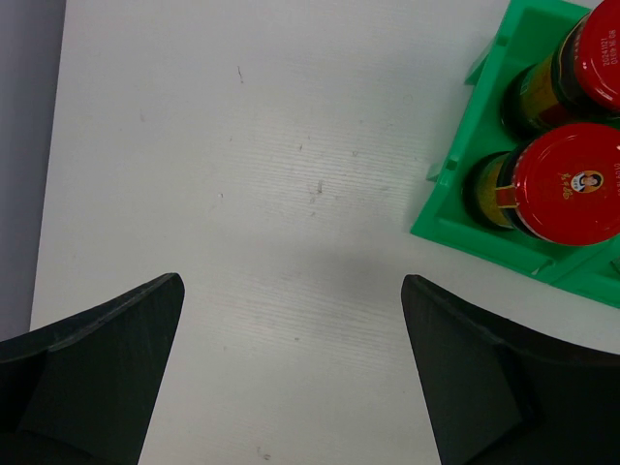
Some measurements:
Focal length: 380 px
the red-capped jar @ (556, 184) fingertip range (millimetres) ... 127
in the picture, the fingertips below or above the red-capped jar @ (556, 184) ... below
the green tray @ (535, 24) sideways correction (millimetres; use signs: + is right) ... 153
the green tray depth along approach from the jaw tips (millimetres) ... 180
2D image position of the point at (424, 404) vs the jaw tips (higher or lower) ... lower
